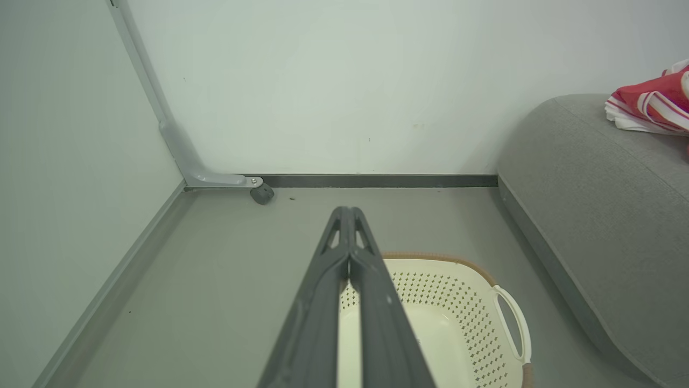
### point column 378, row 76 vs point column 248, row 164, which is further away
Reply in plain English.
Point column 248, row 164 lies farther out.

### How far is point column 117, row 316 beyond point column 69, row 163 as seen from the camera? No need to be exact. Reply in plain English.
About 97 mm further away.

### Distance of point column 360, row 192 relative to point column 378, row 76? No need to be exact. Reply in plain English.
Just about 338 mm.

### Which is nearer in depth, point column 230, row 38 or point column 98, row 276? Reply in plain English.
It's point column 98, row 276.

